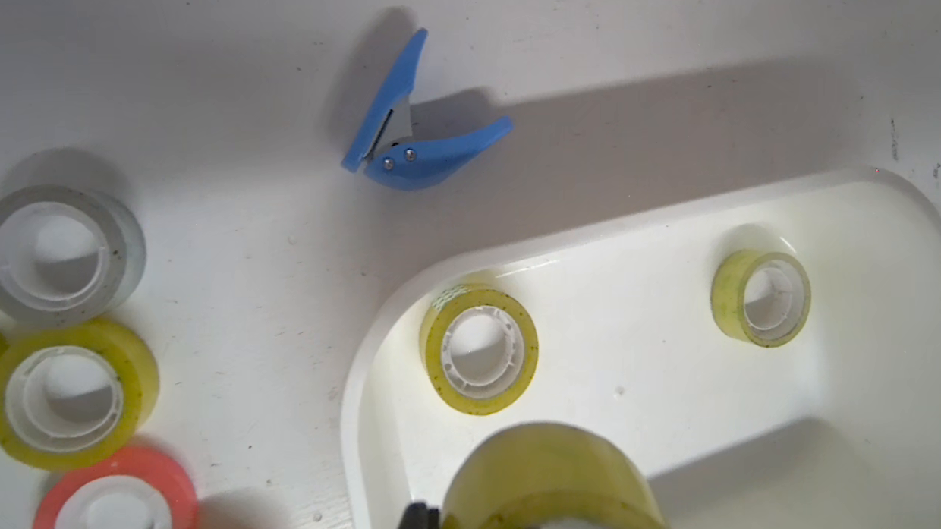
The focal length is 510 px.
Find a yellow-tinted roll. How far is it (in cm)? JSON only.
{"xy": [76, 379], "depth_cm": 19.6}
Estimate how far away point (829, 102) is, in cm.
26.8
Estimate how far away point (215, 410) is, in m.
0.206
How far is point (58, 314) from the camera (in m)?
0.179
